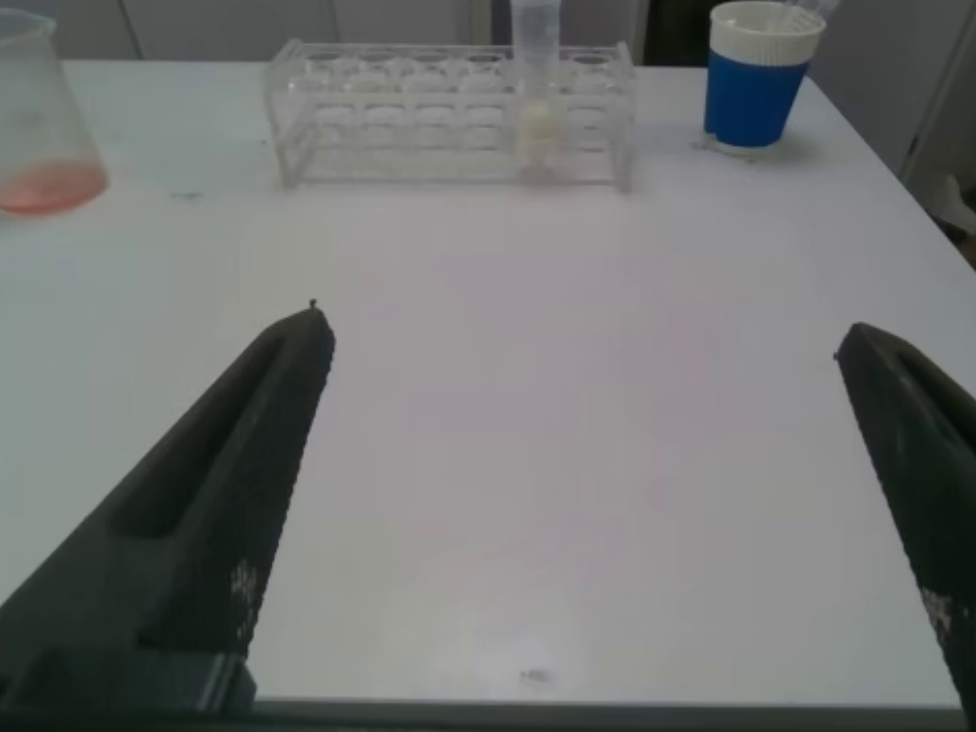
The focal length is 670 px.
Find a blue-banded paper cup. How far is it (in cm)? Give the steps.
Location: (766, 34)
Endpoints: (709, 75), (800, 80)
Size in pixels = √((800 - 709)² + (80 - 75)²) = 91 px
Physical size ≈ 6.1 cm
Distance from the camera = focal length × physical size / size in pixels = 670 × 6.1 / 91 = 44.9 cm
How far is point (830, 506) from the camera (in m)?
0.27
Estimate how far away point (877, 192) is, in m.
0.46
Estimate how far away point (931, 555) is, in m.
0.09
